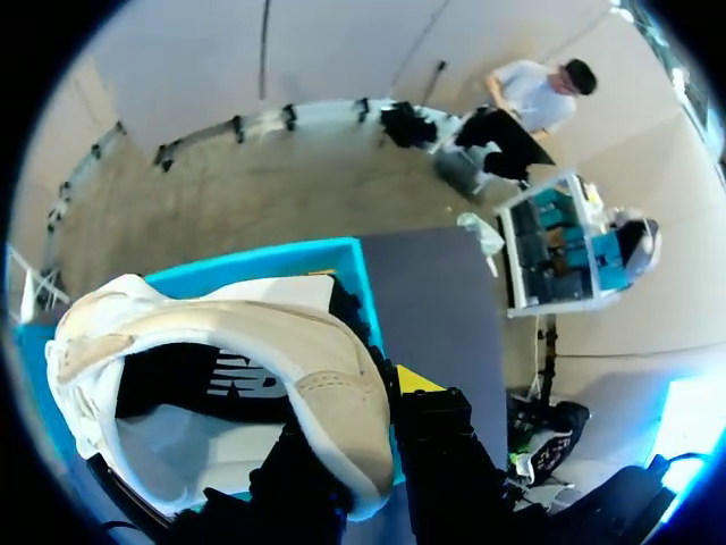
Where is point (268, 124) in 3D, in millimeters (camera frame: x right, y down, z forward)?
(-689, -959, 1136)

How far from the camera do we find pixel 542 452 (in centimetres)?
79.7

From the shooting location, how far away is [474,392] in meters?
0.426

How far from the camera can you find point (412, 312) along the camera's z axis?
1.356 ft

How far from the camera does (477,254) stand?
47.9 cm

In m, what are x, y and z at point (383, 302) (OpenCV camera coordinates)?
(0.008, 0.039, 0.401)

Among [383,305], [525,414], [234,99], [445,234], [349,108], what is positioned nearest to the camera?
[383,305]

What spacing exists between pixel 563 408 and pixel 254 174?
2186 mm

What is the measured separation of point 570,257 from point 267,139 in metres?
1.903

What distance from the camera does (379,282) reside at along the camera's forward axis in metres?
0.404

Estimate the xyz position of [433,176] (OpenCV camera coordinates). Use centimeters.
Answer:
(36.1, -68.0, 145.7)

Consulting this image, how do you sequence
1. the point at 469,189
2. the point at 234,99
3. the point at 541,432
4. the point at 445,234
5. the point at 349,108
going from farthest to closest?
1. the point at 469,189
2. the point at 349,108
3. the point at 541,432
4. the point at 234,99
5. the point at 445,234

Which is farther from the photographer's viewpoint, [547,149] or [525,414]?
[547,149]

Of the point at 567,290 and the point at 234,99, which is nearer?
the point at 234,99

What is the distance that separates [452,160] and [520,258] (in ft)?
2.792

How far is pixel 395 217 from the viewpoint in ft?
4.284

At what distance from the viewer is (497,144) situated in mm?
1087

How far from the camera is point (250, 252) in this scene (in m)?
0.206

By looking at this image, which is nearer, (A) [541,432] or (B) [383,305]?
(B) [383,305]

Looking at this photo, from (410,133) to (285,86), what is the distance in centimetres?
83.9

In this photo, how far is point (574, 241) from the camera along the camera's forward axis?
101.8 cm

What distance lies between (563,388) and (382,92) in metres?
2.558

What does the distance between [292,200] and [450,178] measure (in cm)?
106.0
